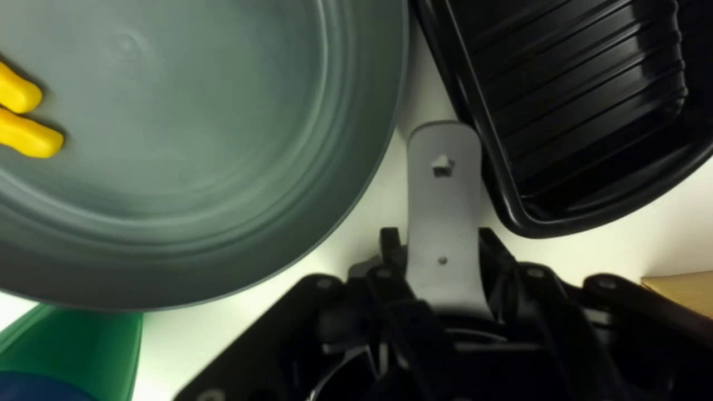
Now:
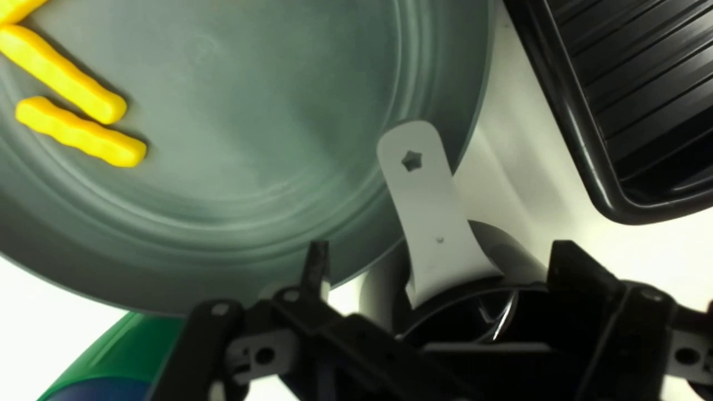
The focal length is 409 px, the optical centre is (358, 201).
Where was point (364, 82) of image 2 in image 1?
[291, 90]
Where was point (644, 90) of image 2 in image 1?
[549, 117]
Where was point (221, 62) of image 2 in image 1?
[146, 59]
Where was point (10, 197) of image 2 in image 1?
out of view
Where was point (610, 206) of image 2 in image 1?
[514, 220]
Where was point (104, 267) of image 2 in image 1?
[12, 257]
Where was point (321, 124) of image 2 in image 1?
[247, 127]
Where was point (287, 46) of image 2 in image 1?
[215, 49]
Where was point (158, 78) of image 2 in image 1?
[78, 70]
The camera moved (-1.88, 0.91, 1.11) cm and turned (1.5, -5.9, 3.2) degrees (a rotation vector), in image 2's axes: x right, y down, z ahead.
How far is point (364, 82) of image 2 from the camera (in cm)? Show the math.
Match in image 1: (291, 90)
Lens distortion: small
Without the rotation = (291, 90) rotated by (-1.5, 5.9, -3.2) degrees = (328, 105)
Parallax in x = 328 - 364 = -36 px
Pixels from centre = 328 - 358 = -30 px
Depth = (focal length * move right - pixels from centre * move ahead) / parallax = (409 * (-1.88) - (-30) * 1.11) / (-36) = (-768.92 - (-33.3)) / (-36) = -735.62 / (-36) = 20.4 cm
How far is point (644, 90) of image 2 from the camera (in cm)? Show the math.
Match in image 1: (549, 117)
Lens distortion: small
Without the rotation = (549, 117) rotated by (-1.5, 5.9, -3.2) degrees = (597, 112)
Parallax in x = 597 - 644 = -47 px
Pixels from centre = 597 - 358 = 239 px
Depth = (focal length * move right - pixels from centre * move ahead) / parallax = (409 * (-1.88) - 239 * 1.11) / (-47) = (-768.92 - 265.29) / (-47) = -1034.21 / (-47) = 22.0 cm
